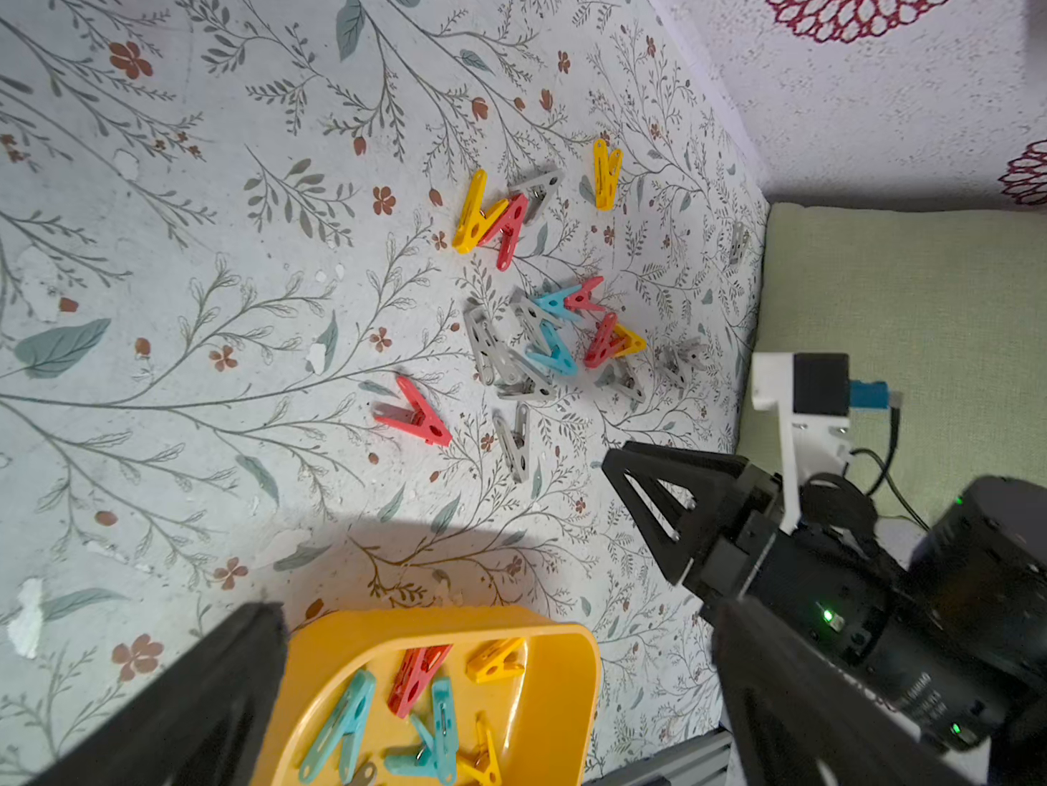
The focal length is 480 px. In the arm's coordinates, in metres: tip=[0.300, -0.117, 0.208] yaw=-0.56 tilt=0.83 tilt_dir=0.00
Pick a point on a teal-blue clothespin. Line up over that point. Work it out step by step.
Teal-blue clothespin: pixel (346, 724)
Going straight down, the gripper lands at: (237, 442)
Offset right in the picture ≈ 0.046 m
Offset up in the picture ≈ -0.156 m
Picture right, in the arm's axes = (cos(yaw), sin(yaw)) = (cos(-0.56), sin(-0.56)) = (0.847, -0.531)
Picture up, in the arm's axes = (-sin(yaw), cos(yaw)) = (0.531, 0.847)
Move = offset right × picture right + offset up × picture up = 0.046 × (0.847, -0.531) + (-0.156) × (0.531, 0.847) = (-0.044, -0.157) m
New position = tip + move = (0.300, -0.117) + (-0.044, -0.157) = (0.256, -0.274) m
Distance to move = √((-0.044)² + (-0.157)²) = 0.163 m
Lined up to begin with (within 0.02 m)? 0.163 ≥ 0.02, so no
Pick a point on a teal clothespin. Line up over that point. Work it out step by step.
Teal clothespin: pixel (561, 363)
Going straight down, the gripper lands at: (237, 442)
Offset right in the picture ≈ 0.239 m
Offset up in the picture ≈ 0.026 m
Picture right, in the arm's axes = (cos(yaw), sin(yaw)) = (cos(-0.56), sin(-0.56)) = (0.847, -0.531)
Picture up, in the arm's axes = (-sin(yaw), cos(yaw)) = (0.531, 0.847)
Move = offset right × picture right + offset up × picture up = 0.239 × (0.847, -0.531) + 0.026 × (0.531, 0.847) = (0.216, -0.105) m
New position = tip + move = (0.300, -0.117) + (0.216, -0.105) = (0.516, -0.222) m
Distance to move = √(0.216² + (-0.105)²) = 0.240 m
Lined up to begin with (within 0.02 m)? 0.240 ≥ 0.02, so no
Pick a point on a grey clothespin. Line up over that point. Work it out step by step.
Grey clothespin: pixel (513, 438)
Going straight down, the gripper lands at: (237, 442)
Offset right in the picture ≈ 0.188 m
Offset up in the picture ≈ -0.026 m
Picture right, in the arm's axes = (cos(yaw), sin(yaw)) = (cos(-0.56), sin(-0.56)) = (0.847, -0.531)
Picture up, in the arm's axes = (-sin(yaw), cos(yaw)) = (0.531, 0.847)
Move = offset right × picture right + offset up × picture up = 0.188 × (0.847, -0.531) + (-0.026) × (0.531, 0.847) = (0.145, -0.122) m
New position = tip + move = (0.300, -0.117) + (0.145, -0.122) = (0.445, -0.239) m
Distance to move = √(0.145² + (-0.122)²) = 0.189 m
Lined up to begin with (within 0.02 m)? 0.189 ≥ 0.02, so no
